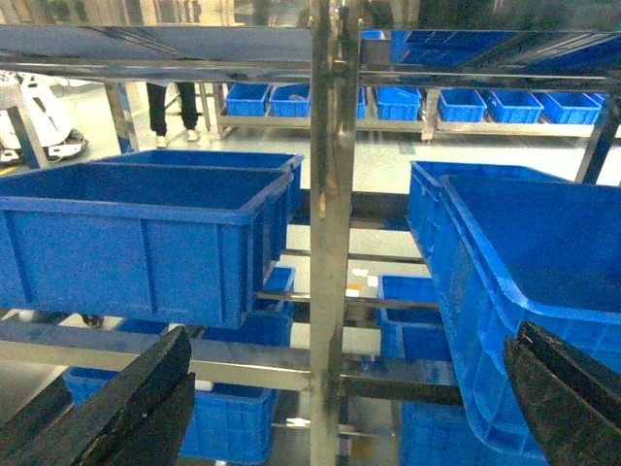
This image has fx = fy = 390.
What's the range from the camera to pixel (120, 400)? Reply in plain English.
It's roughly 7.5 centimeters from the lens.

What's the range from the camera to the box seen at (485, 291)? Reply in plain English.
It's roughly 38.3 centimeters from the lens.

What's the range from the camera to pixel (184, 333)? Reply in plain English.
It's roughly 10.1 centimeters from the lens.

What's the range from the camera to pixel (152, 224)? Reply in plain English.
It's roughly 49.7 centimeters from the lens.

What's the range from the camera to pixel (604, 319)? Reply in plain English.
It's roughly 29.5 centimeters from the lens.

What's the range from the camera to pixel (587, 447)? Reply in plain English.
It's roughly 7.3 centimeters from the lens.

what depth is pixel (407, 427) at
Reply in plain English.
76.3 centimeters from the camera.

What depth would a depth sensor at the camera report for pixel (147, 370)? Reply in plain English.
The depth is 8.3 centimeters.

